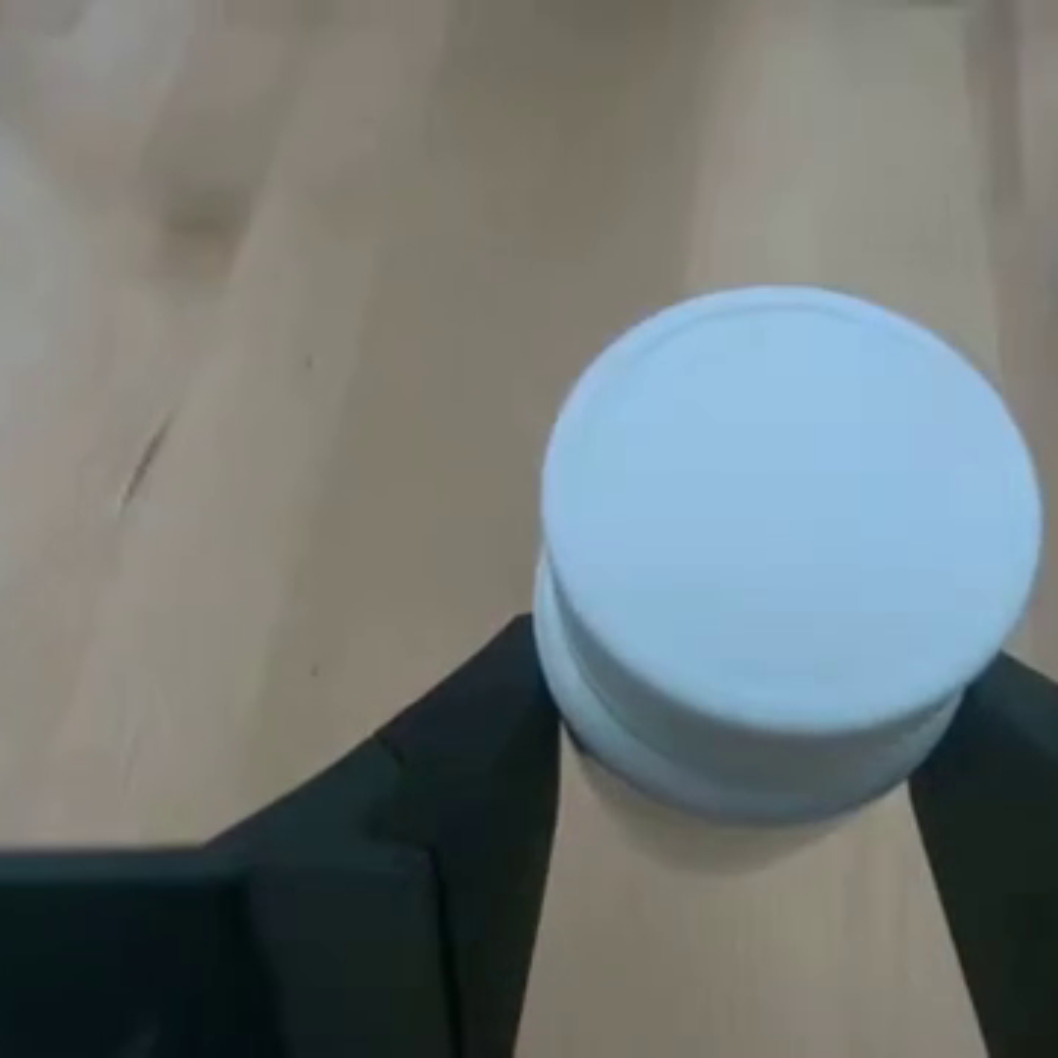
- Please report the distance between the lens and the white cap located at column 792, row 512. Use inches. No need to be exact. Write numbers in words.
- Three inches
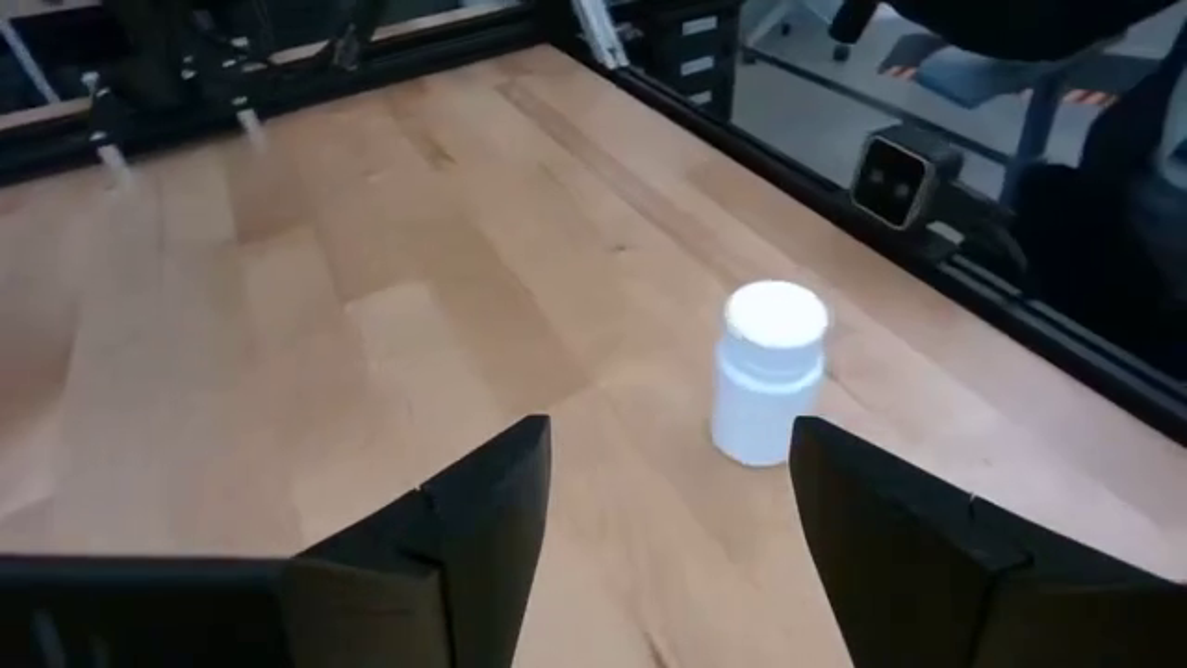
- Please report the distance between the lens and the white pill bottle located at column 768, row 377. Use inches. No need to be exact. Write numbers in words.
- Eight inches
